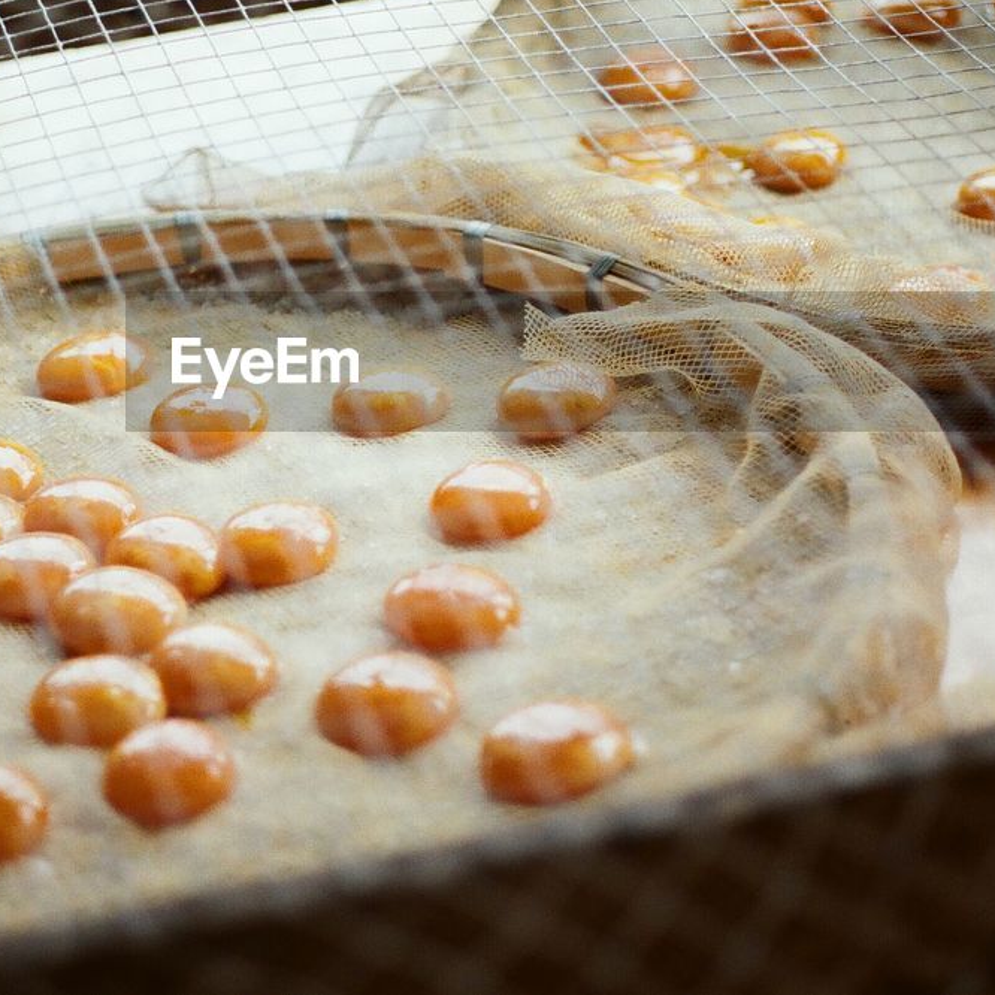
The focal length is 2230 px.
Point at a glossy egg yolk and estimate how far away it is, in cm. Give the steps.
Pixel: (555, 753)
Opposite edges: (480, 768), (631, 737)
Apparent size = √((631 - 480)² + (768 - 737)²) = 154 px
Actual size ≈ 4.2 cm
Depth = focal length · actual size / apparent size = 2230 · 4.2 / 154 = 60.8 cm
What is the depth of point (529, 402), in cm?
75.1
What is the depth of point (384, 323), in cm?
81.1
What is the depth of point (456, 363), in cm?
78.9
